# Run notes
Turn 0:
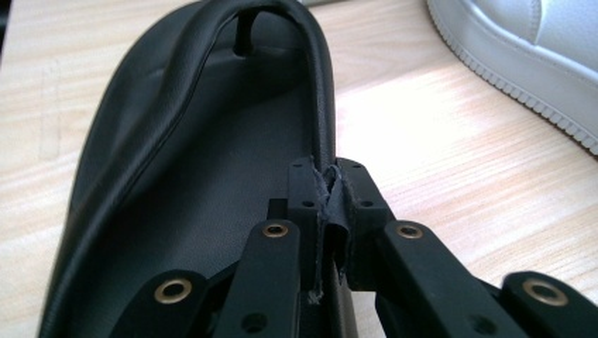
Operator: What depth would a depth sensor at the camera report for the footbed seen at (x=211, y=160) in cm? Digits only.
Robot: 15.5
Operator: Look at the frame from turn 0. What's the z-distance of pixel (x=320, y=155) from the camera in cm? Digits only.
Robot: 11.2
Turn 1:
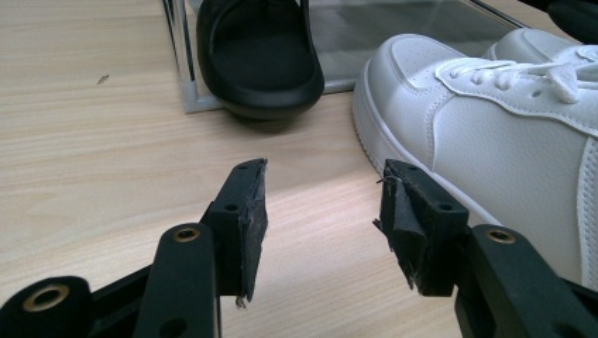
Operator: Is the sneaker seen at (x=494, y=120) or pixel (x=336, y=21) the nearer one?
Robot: sneaker seen at (x=494, y=120)
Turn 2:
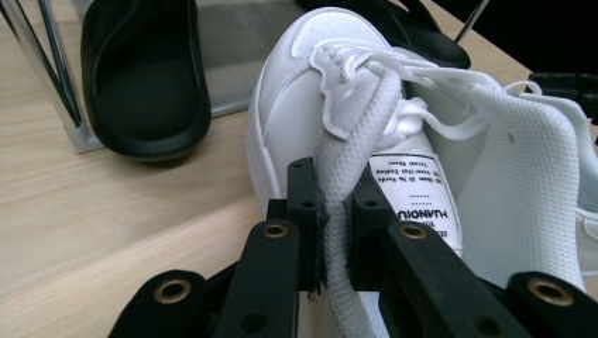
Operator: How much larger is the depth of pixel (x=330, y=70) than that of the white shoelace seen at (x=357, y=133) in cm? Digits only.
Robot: 4.7
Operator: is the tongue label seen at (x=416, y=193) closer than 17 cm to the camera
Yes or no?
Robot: Yes
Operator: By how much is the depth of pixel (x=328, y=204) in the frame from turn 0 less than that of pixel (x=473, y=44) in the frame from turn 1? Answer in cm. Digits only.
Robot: 29.6
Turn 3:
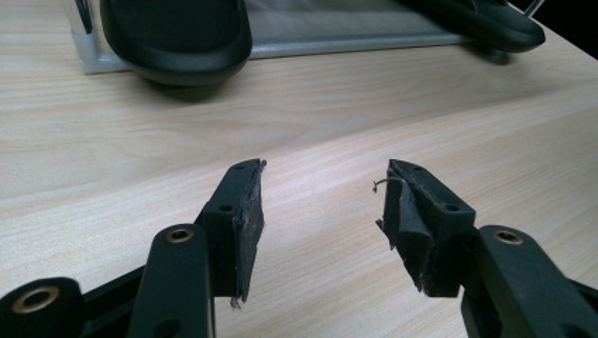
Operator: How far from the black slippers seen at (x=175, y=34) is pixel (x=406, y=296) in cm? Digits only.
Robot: 19.9
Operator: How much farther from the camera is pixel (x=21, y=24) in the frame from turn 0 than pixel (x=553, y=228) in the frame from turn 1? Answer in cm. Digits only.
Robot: 9.3
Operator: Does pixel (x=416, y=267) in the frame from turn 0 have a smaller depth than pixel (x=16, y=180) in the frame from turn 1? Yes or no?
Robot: Yes
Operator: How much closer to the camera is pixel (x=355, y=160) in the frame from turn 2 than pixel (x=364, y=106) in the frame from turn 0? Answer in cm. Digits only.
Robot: 9.1
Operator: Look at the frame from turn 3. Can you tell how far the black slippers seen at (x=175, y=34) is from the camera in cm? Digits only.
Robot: 18.5
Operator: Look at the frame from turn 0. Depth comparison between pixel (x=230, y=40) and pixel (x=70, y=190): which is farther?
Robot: pixel (x=230, y=40)
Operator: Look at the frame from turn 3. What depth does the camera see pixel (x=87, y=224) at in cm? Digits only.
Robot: 14.2
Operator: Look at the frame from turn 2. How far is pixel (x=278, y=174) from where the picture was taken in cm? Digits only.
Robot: 16.5
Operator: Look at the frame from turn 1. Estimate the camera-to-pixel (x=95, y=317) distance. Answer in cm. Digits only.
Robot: 6.0
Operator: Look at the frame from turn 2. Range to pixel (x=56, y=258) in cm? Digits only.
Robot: 19.7
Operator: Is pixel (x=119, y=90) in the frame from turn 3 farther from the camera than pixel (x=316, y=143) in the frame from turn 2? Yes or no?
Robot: Yes
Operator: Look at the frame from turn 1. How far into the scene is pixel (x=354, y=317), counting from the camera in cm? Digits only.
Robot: 14.6
